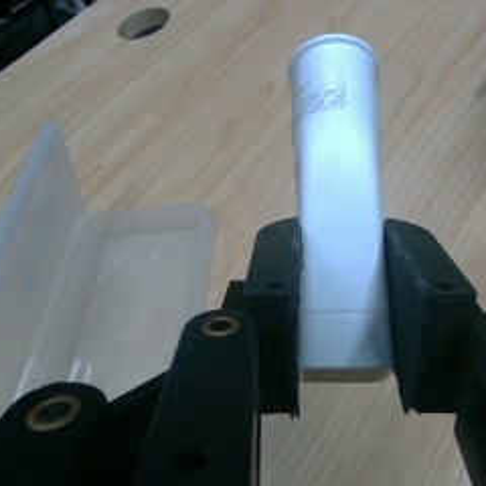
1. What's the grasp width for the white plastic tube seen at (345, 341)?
1.9 cm
